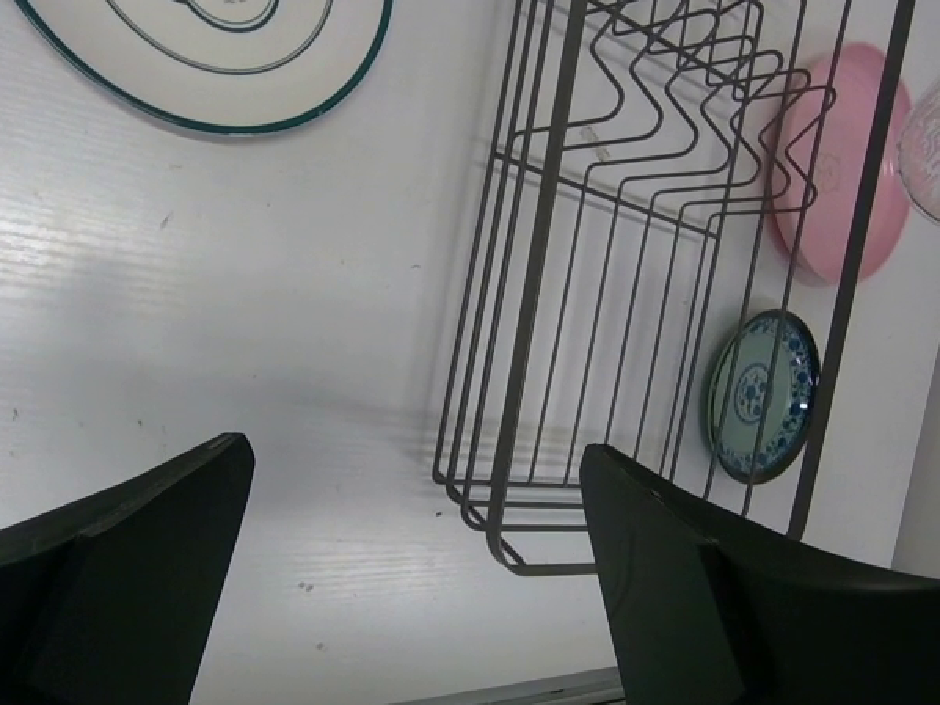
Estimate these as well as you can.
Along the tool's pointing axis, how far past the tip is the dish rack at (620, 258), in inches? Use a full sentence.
Moving straight along its axis, the tool tip reaches the level of the dish rack at (620, 258) after 10.4 in.

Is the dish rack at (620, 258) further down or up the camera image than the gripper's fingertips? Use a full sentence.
In the camera image, the dish rack at (620, 258) appears further up.

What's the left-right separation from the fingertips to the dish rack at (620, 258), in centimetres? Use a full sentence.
The arm's lateral step to align the jaws with the dish rack at (620, 258) is 13.3 cm to the right.

